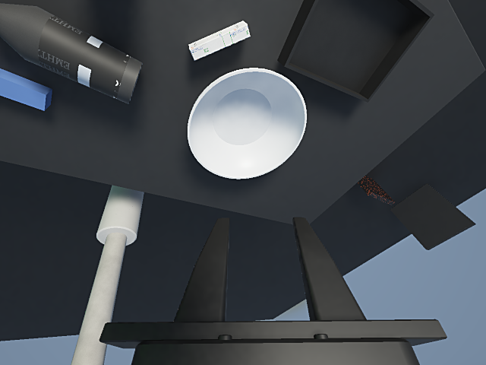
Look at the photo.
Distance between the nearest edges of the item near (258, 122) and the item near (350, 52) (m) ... 0.016
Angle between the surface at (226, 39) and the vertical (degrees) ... 90
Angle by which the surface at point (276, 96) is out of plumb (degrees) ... 51
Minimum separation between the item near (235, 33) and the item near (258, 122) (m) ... 0.032
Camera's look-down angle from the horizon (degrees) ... 45
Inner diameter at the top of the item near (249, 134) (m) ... 0.201
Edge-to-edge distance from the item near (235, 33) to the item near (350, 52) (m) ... 0.064
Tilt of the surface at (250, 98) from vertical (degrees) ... 90
